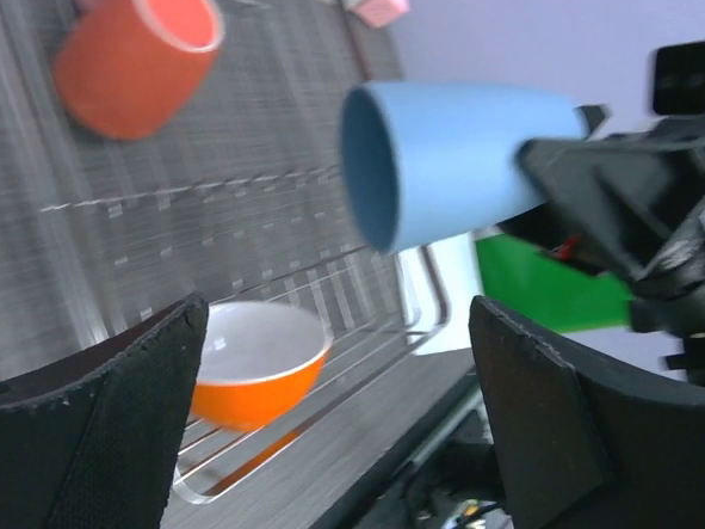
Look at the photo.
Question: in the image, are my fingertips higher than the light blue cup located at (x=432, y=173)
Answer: No.

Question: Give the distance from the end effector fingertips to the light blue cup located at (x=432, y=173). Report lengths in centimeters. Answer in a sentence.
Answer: The gap between the jaw tips and the light blue cup located at (x=432, y=173) is about 6.8 cm.

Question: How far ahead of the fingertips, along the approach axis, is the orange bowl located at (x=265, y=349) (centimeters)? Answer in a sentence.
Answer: Ignoring sideways offset, the orange bowl located at (x=265, y=349) is ahead of the fingertips along the approach axis by 7.6 cm.

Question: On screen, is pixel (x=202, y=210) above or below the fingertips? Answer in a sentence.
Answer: In the frame, pixel (x=202, y=210) is above the fingertips.

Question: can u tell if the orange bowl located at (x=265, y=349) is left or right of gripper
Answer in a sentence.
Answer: From the hand's current position, the orange bowl located at (x=265, y=349) is to the left.

